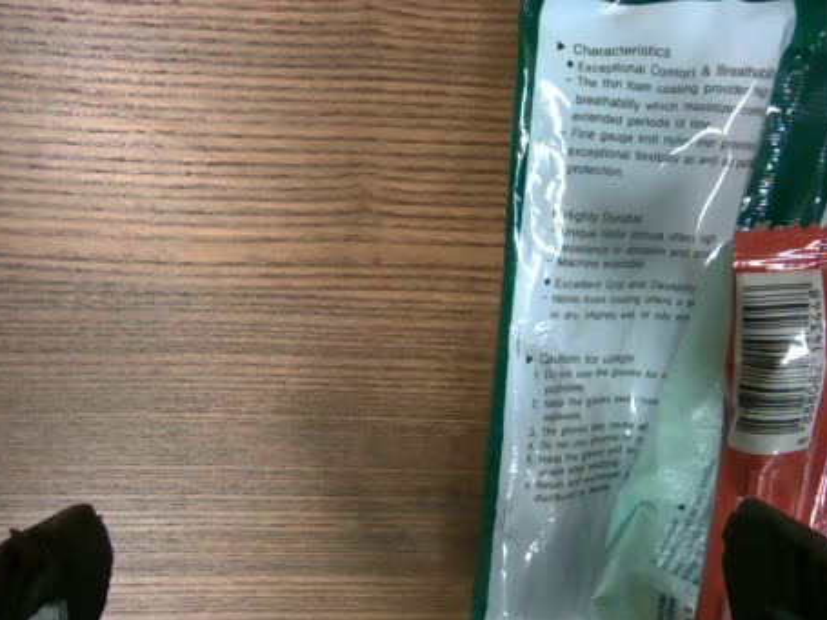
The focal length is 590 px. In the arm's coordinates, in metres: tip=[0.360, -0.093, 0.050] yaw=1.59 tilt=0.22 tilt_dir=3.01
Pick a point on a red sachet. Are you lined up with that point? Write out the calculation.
Red sachet: at (806, 273)
Where the gripper would land: (406, 407)
Offset right in the image ≈ 0.065 m
Offset up in the image ≈ 0.043 m
Image right, in the arm's axes = (cos(yaw), sin(yaw)) = (cos(1.59), sin(1.59)) = (-0.019, 1.000)
Image up, in the arm's axes = (-sin(yaw), cos(yaw)) = (-1.000, -0.019)
Move = offset right * image right + offset up * image up = 0.065 * (-0.019, 1.000) + 0.043 * (-1.000, -0.019) = (-0.044, 0.064) m
Target = tip + move = (0.360, -0.093) + (-0.044, 0.064) = (0.316, -0.029) m
Length of the move = sqrt((-0.044)^2 + 0.064^2) = 0.078 m
Lined up (within 0.02 m)? 0.078 >= 0.02, so no
